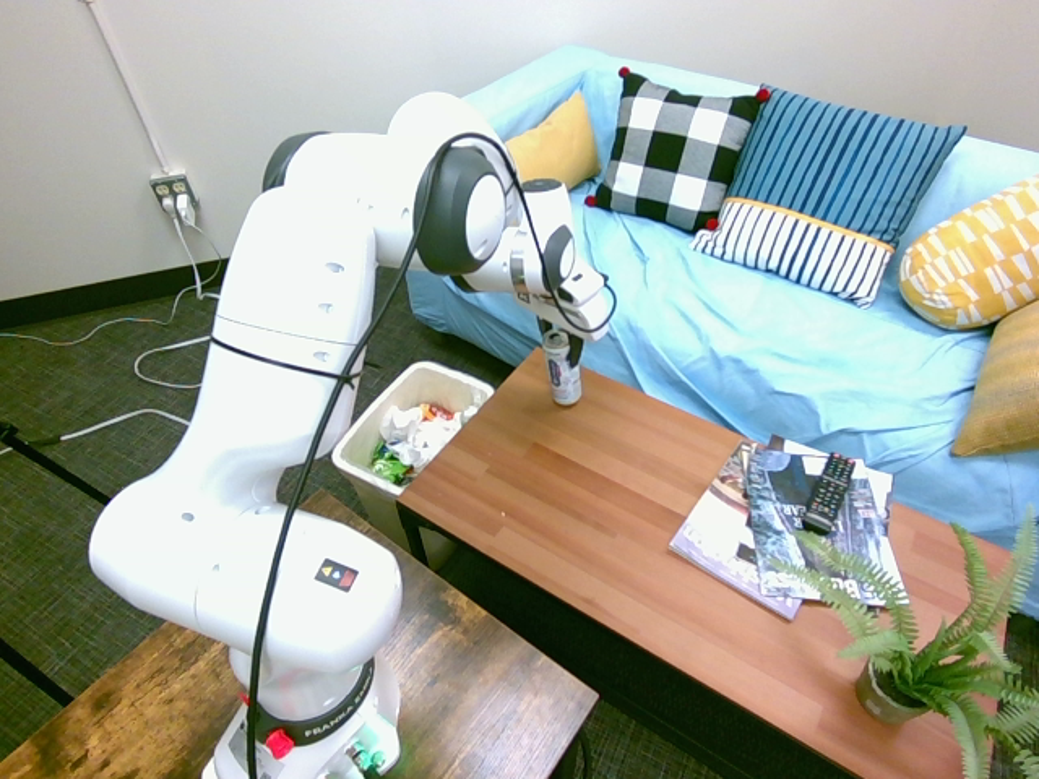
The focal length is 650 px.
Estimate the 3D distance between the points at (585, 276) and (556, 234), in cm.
12.9
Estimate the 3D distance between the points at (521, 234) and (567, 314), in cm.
19.7
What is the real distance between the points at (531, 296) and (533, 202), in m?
0.22
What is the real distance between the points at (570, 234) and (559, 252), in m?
0.05
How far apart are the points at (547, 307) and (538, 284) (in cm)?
18.5
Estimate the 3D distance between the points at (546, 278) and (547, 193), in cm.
12.5
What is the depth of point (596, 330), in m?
1.03
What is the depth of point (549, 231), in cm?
90.1
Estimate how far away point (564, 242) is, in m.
0.90
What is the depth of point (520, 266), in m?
0.90
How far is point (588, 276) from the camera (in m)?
1.01
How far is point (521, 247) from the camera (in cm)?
89.3
